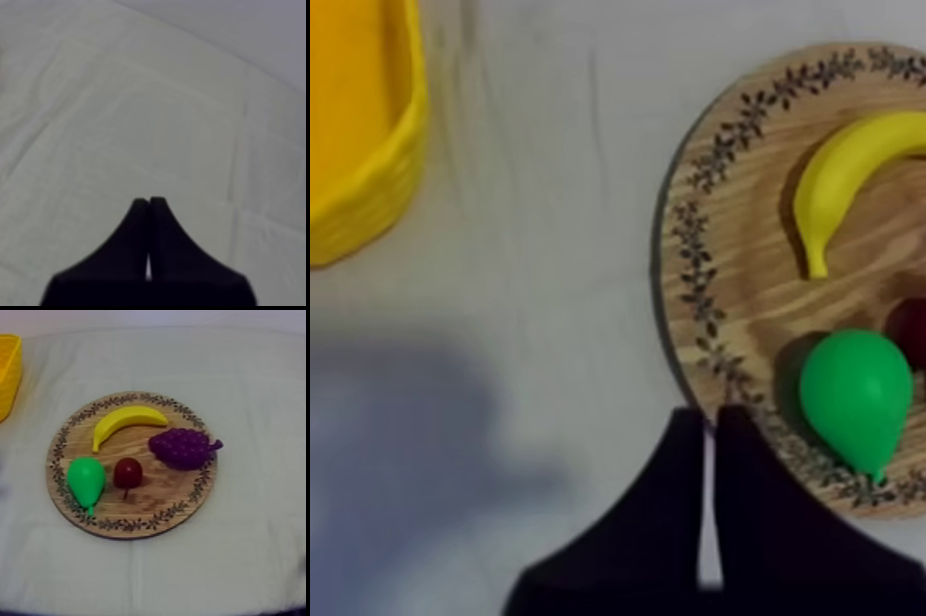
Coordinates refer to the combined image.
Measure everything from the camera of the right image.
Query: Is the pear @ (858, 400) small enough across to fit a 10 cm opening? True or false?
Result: True.
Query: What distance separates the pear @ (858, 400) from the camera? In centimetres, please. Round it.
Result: 34
